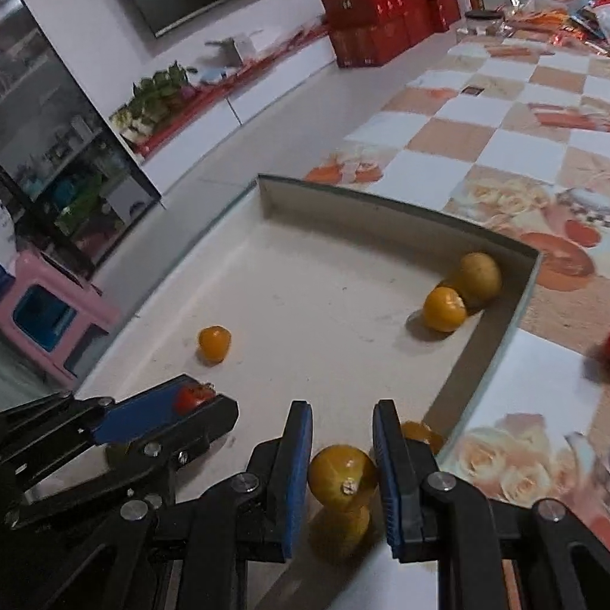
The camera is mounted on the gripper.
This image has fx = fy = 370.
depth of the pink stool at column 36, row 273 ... 88.7 centimeters.
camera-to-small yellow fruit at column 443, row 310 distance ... 16.8 centimeters.
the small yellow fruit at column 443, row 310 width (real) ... 2.1 centimeters.
